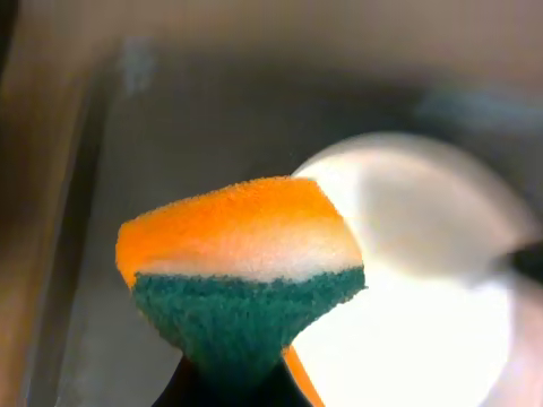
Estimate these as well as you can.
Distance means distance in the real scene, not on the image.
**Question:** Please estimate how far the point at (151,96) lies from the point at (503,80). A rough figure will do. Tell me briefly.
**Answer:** Best guess: 27 cm.

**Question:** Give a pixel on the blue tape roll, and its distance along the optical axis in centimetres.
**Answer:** This image doesn't seem to have a blue tape roll in it.

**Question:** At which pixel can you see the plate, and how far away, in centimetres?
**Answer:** (429,295), 23 cm

